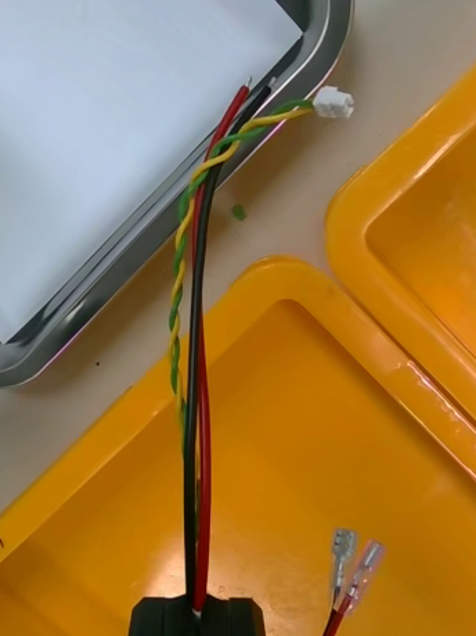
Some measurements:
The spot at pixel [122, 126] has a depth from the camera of 26.0 centimetres.
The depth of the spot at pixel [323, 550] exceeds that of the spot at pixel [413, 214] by 4.9 centimetres.
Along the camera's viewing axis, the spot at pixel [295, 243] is 27.5 centimetres out.
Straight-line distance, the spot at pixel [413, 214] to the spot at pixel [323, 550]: 19.5 centimetres.
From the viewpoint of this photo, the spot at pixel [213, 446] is 30.4 centimetres away.
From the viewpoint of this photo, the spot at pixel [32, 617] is 33.5 centimetres away.
